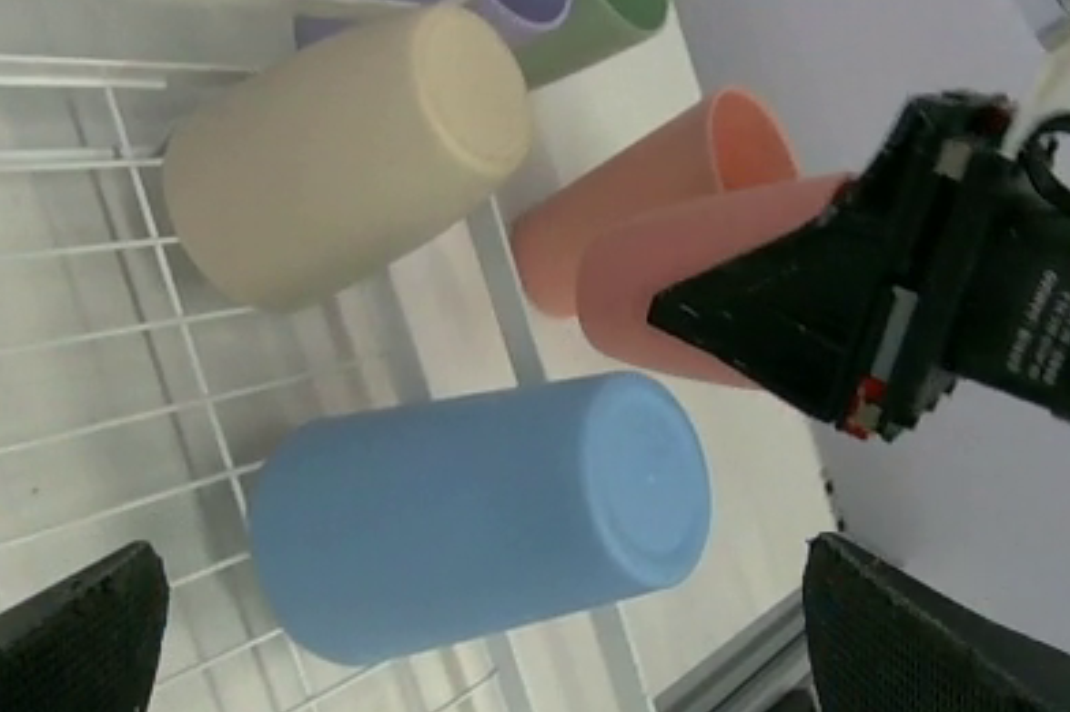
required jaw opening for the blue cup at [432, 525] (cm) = 6.9
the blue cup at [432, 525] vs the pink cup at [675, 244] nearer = blue cup
